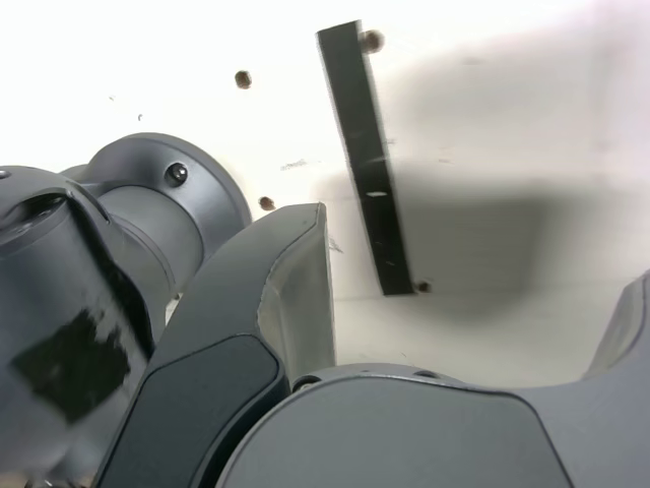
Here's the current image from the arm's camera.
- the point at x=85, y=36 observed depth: 20 cm
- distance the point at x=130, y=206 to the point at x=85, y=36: 9 cm
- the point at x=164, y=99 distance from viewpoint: 20 cm
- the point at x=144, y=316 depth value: 17 cm
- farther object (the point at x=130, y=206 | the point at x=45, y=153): the point at x=45, y=153
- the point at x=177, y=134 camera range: 21 cm
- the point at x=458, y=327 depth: 25 cm
